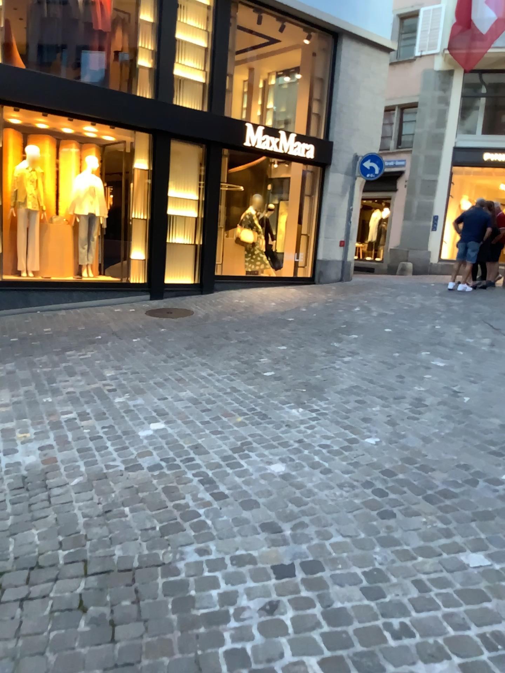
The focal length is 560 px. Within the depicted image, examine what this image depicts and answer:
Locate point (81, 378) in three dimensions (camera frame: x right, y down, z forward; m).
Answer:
(-1.51, 0.44, 4.96)

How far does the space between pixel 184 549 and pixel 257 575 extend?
357 mm

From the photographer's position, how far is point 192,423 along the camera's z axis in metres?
3.81

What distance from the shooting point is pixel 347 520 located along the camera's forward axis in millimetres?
2523

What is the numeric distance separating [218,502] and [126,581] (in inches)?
26.9

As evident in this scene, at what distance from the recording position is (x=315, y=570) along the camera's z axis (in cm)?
216

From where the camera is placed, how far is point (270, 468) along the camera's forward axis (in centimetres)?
307

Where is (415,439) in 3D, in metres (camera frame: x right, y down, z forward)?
(1.02, 0.68, 3.44)

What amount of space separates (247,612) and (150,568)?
47 centimetres

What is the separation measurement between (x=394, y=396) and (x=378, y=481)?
149 cm

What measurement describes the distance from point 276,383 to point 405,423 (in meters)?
1.26

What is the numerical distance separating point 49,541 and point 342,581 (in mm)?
1252

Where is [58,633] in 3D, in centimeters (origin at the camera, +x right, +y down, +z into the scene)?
(-64, 101, 185)

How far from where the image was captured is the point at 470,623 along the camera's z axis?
1.85 meters

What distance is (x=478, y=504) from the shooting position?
2.63m

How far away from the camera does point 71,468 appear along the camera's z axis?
315cm

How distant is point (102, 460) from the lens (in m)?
3.24

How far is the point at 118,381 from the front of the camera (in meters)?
4.85
